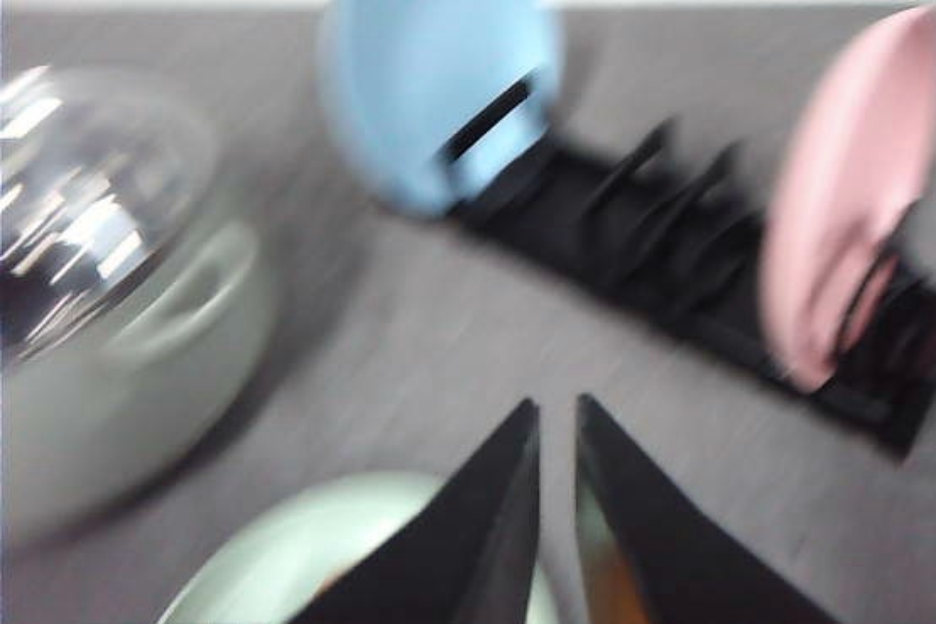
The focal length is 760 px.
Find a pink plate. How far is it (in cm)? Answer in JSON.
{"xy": [862, 149], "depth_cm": 44.8}
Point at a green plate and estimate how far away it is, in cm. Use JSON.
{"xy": [264, 575], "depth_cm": 38.9}
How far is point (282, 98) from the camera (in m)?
0.705
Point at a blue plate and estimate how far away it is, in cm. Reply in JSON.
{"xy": [441, 21], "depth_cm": 55.5}
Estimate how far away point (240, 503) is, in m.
0.433
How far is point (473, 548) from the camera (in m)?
0.070
